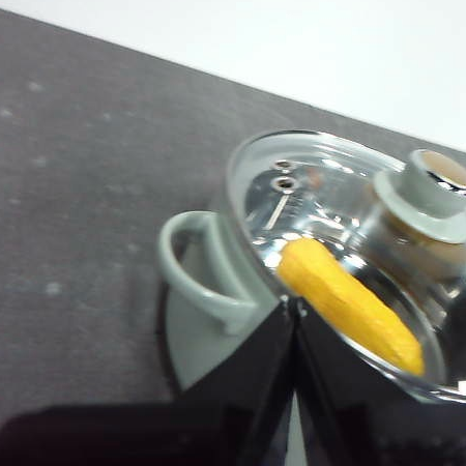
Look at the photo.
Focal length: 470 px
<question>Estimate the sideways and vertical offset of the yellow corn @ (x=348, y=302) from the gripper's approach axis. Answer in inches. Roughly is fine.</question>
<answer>right by 1 inch, down by 4 inches</answer>
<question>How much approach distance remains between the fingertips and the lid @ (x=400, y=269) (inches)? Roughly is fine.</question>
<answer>roughly 9 inches</answer>
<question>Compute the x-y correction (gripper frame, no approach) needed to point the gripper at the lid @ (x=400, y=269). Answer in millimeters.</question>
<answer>right by 88 millimeters, down by 103 millimeters</answer>
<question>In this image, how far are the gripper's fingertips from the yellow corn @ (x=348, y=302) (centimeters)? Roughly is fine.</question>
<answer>roughly 20 centimeters</answer>
